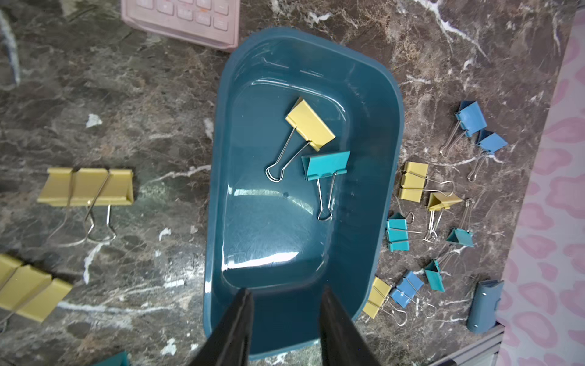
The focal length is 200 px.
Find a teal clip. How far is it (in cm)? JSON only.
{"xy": [433, 272], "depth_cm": 34.5}
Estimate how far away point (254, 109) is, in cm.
19.7
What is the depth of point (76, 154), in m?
0.157
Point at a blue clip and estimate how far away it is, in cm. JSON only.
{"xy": [403, 292], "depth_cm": 32.8}
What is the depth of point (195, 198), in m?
0.196
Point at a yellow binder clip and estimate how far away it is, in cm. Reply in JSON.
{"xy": [307, 123], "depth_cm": 20.9}
